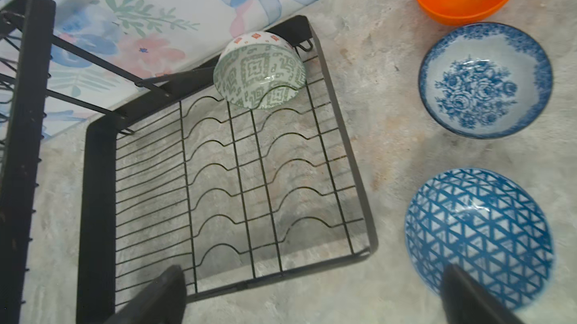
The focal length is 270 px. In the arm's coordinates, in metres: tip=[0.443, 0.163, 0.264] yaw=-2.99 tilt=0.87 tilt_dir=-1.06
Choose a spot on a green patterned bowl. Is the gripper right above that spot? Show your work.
Green patterned bowl: pixel (260, 76)
Where the gripper would land: (393, 241)
Gap right in the image ~ -0.167 m
Gap up in the image ~ 0.215 m
Image right, in the arm's axes = (cos(yaw), sin(yaw)) = (cos(-2.99), sin(-2.99)) = (-0.989, -0.151)
Image up, in the arm's axes = (-sin(yaw), cos(yaw)) = (0.151, -0.989)
Move = gap right * image right + gap up * image up = -0.167 * (-0.989, -0.151) + 0.215 * (0.151, -0.989) = (0.198, -0.187) m
Goal = tip + move = (0.443, 0.163) + (0.198, -0.187) = (0.641, -0.024) m
Distance to move = sqrt(0.198**2 + (-0.187)**2) = 0.272 m
Lined up (within 0.02 m)? 0.272 >= 0.02, so no
